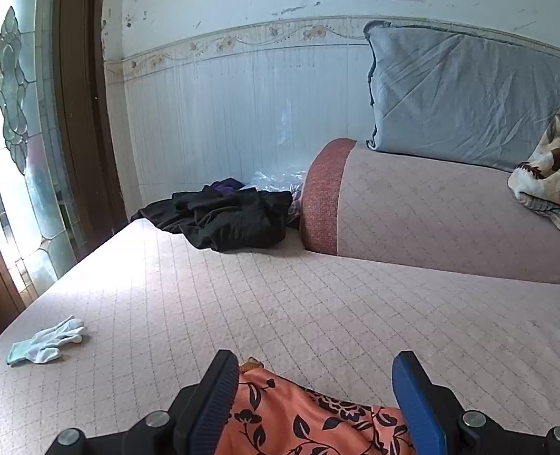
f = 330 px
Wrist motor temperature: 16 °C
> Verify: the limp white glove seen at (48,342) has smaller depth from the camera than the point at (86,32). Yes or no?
yes
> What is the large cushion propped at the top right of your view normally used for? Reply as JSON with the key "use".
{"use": "resting or supporting the head or back"}
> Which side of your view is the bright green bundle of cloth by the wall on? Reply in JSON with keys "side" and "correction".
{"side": "left of centre", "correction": "the bundle of cloth by the wall is black, not bright green"}
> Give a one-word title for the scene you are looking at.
Bedroom
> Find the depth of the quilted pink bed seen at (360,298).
about 22 inches
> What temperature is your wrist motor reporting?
It reads 16 °C.
